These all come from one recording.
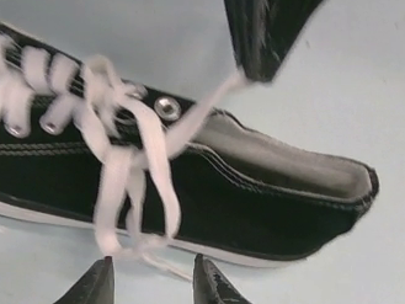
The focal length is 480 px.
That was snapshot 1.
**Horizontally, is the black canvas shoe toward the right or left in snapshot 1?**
left

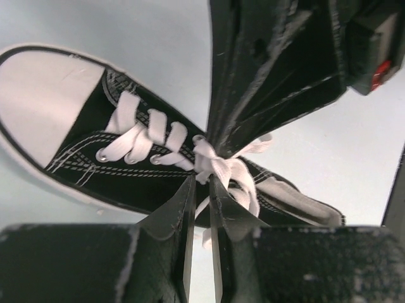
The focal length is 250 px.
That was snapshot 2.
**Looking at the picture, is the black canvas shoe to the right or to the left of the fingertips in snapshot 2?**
left

